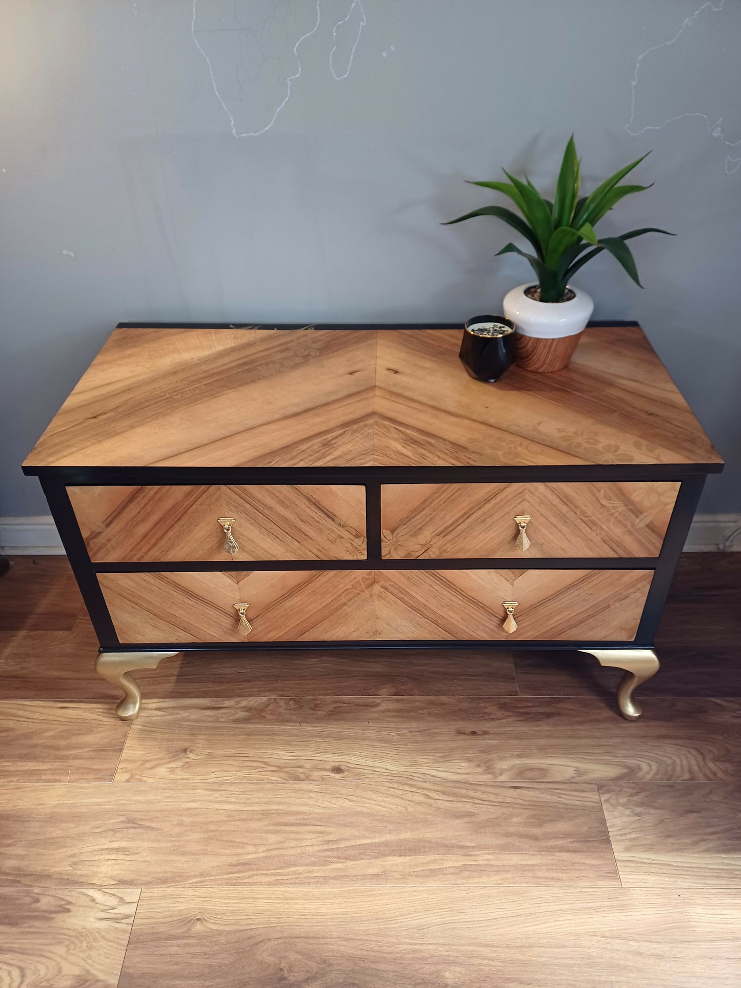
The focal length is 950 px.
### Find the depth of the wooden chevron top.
approx. 141 cm

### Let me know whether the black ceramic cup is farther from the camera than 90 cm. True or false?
true

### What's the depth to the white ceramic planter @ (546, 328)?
approx. 142 cm

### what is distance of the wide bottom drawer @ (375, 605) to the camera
approx. 147 cm

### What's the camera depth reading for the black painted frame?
approx. 138 cm

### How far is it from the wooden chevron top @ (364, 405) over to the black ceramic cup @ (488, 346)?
approx. 20 cm

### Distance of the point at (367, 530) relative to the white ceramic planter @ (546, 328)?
approx. 41 cm

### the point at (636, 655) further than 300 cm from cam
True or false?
false

